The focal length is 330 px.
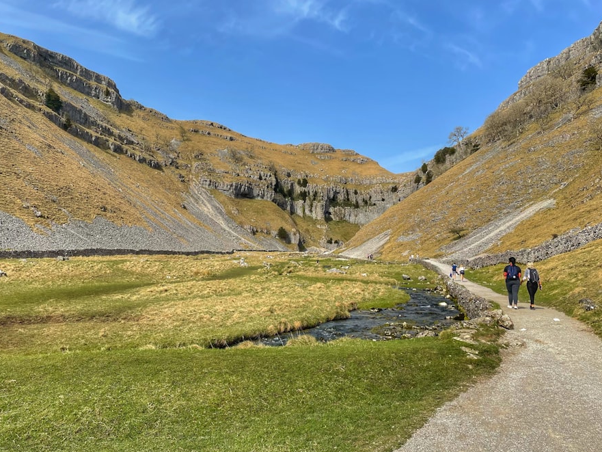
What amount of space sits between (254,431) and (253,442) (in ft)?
1.84

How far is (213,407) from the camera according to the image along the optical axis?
33.8 feet

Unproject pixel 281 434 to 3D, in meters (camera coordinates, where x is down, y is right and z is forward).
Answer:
(5.44, -0.49, 8.75)

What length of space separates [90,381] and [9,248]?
2267 inches

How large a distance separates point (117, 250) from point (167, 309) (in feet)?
167

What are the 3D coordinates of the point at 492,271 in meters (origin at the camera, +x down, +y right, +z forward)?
(6.11, 25.80, 44.69)

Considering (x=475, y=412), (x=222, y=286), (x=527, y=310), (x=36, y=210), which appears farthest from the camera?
(x=36, y=210)

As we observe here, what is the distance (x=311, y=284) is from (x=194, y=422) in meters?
36.7

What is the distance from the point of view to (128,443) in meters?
8.57

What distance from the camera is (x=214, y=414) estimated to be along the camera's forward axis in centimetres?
991

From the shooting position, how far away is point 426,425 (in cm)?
882

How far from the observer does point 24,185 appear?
239ft

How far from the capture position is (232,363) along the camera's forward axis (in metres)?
13.5

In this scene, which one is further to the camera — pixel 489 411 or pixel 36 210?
pixel 36 210

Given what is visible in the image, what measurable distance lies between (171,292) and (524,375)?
33.4 m

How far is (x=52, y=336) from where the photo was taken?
20.6 metres

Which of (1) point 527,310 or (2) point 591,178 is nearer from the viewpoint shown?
(1) point 527,310

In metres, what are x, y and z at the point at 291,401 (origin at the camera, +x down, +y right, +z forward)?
(5.53, -0.30, 10.54)

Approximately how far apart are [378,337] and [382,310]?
10.5 meters

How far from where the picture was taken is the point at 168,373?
12455mm

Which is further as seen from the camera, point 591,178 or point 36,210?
point 36,210

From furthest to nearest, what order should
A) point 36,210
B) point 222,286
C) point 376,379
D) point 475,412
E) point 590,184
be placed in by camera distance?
point 36,210, point 590,184, point 222,286, point 376,379, point 475,412

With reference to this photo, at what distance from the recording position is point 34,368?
517 inches
